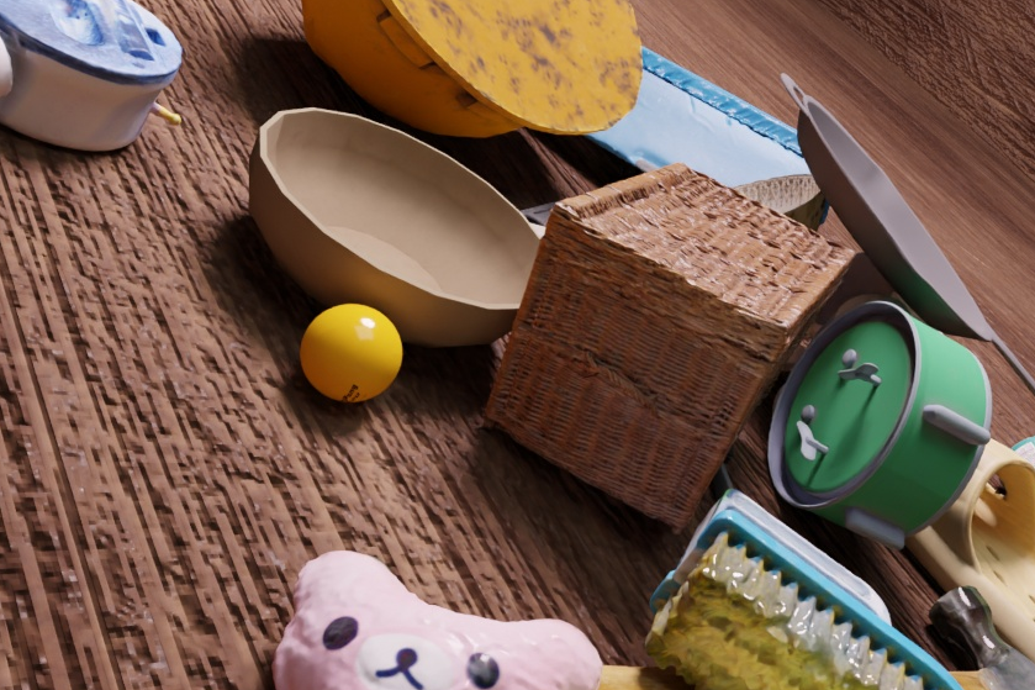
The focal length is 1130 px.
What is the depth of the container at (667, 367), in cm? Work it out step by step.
Edges: (730, 187), (573, 475)
Real size ~ 16.4 cm
Size in pixels = sqrt((730 - 573)**2 + (475 - 187)**2) = 328 px
Distance from the camera = focal length * real size / size in pixels = 1130 * 16.4 / 328 = 56.5 cm
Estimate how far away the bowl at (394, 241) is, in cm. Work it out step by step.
Edges: (249, 160), (523, 293)
Real size ~ 14.6 cm
Size in pixels = sqrt((523 - 249)**2 + (293 - 160)**2) = 305 px
Distance from the camera = focal length * real size / size in pixels = 1130 * 14.6 / 305 = 54.1 cm
